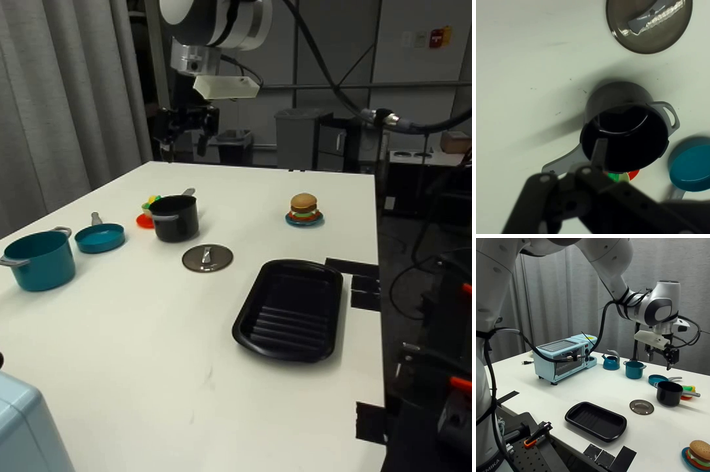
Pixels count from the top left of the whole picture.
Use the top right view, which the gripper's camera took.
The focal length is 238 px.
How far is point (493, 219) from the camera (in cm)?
49.5
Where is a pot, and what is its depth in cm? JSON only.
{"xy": [630, 143], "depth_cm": 38.1}
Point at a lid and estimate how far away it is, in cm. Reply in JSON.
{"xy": [653, 40], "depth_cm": 33.2}
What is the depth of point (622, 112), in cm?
38.1
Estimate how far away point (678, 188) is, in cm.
46.2
